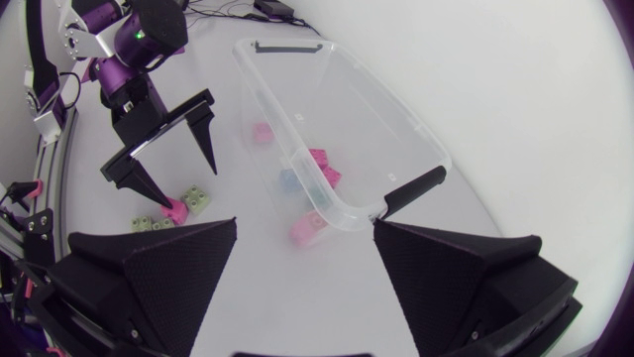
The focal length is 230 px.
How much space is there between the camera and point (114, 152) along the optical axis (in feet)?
0.97

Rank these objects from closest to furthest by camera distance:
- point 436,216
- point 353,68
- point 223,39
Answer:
point 353,68 < point 436,216 < point 223,39

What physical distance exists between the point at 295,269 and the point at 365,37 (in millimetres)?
749

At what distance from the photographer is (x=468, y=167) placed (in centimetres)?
52.6

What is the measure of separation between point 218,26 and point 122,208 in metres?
0.75

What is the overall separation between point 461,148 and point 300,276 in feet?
1.80

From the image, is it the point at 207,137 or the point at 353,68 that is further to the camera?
the point at 353,68

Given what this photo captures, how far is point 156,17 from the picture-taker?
0.404 feet

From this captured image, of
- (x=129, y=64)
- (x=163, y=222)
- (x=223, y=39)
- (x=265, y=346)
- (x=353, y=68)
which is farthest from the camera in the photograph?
(x=223, y=39)

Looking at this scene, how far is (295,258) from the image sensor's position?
0.29 meters

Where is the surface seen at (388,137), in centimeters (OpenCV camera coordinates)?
(11.5, -4.2, 30.5)

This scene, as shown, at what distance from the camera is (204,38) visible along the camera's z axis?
60.7 cm

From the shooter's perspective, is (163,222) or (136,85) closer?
(136,85)

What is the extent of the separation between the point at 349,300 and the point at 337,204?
0.676 feet

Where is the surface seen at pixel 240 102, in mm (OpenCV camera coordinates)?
(-145, -137, 453)

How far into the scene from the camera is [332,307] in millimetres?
263

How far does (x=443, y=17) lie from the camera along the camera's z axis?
17.15 inches

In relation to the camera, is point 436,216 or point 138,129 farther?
point 436,216

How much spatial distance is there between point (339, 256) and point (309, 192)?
0.19 meters

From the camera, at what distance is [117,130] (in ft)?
0.45

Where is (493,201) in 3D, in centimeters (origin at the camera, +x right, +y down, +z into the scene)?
(52.4, 9.8, 47.1)

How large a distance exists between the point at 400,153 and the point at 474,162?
1.305 ft

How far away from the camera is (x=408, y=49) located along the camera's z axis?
0.57m
